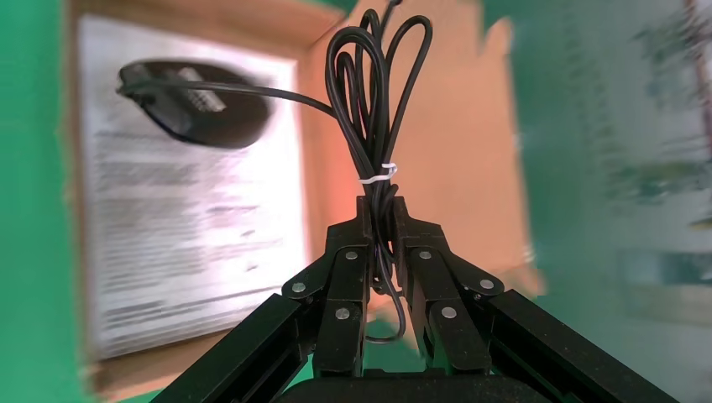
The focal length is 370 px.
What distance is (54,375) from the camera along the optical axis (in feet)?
0.660

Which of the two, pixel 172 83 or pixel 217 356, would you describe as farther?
pixel 172 83

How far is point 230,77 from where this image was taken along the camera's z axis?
0.932 feet

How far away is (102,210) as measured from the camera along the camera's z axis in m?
0.221

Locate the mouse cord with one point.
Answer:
[374,109]

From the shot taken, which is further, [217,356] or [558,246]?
[558,246]

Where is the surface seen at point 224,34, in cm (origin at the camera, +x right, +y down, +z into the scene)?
(-10.5, -13.5, 28.5)

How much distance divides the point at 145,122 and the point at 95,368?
0.504 ft

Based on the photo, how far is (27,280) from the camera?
0.650ft

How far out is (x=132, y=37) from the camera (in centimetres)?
24.4

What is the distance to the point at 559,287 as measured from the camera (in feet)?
1.570

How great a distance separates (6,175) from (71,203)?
0.032 metres

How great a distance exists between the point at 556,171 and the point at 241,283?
425 mm

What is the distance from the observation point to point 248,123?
28.5 centimetres

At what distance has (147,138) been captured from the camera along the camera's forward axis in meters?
0.242

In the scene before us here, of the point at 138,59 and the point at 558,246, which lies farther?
the point at 558,246

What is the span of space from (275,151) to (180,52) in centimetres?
9.8

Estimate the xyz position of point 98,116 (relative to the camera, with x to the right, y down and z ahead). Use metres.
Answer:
(-0.161, -0.056, 0.226)
